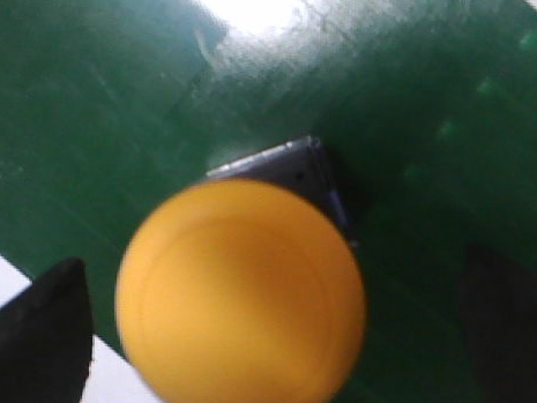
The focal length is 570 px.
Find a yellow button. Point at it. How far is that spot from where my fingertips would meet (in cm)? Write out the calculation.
Where the fingertips would meet: pixel (284, 297), depth ≈ 11.7 cm
Yellow button: pixel (241, 307), depth ≈ 8.3 cm
Ahead = object depth - fingertip depth = 8.3 - 11.7 = -3.4 cm
Right of the fingertips ≈ -0.7 cm
Down from the fingertips ≈ -0.8 cm
Total distance = √(ahead² + right² + down²) = √((-3.4)² + (-0.7)² + (-0.8)²) = 3.6 cm
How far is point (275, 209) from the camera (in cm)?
8.9
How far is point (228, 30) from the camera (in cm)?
15.5
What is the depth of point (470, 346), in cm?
11.3
